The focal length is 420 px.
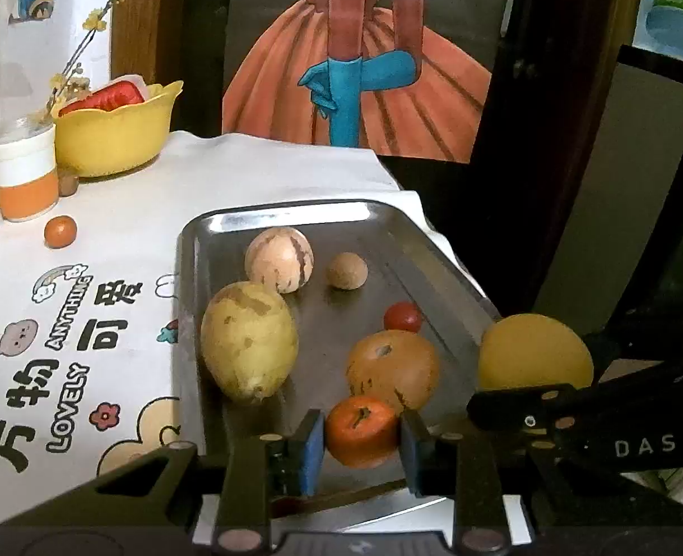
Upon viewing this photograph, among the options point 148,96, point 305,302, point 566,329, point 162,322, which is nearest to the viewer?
point 566,329

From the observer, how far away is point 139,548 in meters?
0.049

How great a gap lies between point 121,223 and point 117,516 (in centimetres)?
36.8

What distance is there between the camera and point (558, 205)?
2.705 ft

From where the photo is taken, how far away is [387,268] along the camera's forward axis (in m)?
0.332

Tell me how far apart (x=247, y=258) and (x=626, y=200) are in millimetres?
706

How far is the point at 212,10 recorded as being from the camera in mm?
679

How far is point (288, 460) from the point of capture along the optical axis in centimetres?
10.2

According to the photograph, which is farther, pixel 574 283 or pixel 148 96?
pixel 574 283

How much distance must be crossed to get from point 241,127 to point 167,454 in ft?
2.799

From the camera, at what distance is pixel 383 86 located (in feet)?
2.744

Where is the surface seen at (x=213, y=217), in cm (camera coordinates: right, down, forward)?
(-11.5, -5.6, 36.0)

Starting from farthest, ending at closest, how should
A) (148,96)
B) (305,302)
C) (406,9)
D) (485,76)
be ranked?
(485,76), (406,9), (148,96), (305,302)

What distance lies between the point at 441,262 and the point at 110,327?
250mm

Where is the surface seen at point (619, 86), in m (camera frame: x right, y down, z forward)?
(0.529, -0.389, 0.612)

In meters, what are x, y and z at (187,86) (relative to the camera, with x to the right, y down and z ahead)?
(-0.321, -0.405, 0.762)

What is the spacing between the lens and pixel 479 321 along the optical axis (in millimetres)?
271

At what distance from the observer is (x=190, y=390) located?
193 mm

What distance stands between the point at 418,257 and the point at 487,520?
29.1cm

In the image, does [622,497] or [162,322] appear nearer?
[622,497]

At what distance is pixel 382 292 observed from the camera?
0.304 metres

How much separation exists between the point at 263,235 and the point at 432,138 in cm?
75.7

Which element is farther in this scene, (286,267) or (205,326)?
(286,267)
